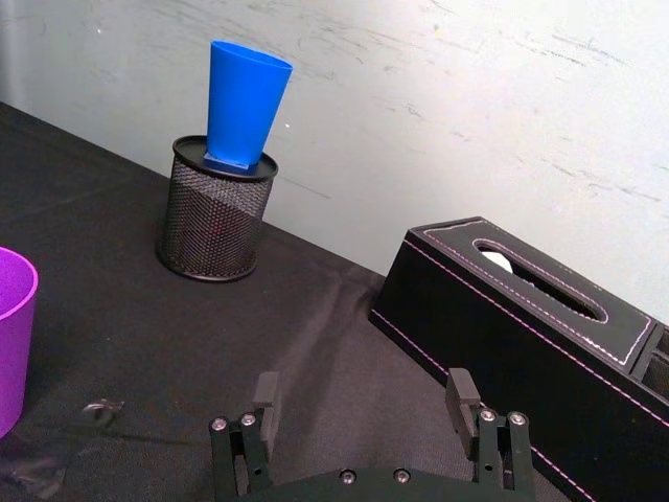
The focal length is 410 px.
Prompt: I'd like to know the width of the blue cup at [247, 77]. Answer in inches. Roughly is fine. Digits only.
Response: 2

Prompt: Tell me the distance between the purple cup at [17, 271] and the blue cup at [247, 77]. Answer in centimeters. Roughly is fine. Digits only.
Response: 19

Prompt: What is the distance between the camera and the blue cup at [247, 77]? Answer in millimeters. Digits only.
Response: 292

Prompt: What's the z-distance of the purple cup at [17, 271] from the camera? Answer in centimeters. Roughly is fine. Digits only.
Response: 19

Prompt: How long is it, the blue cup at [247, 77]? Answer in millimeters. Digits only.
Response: 95

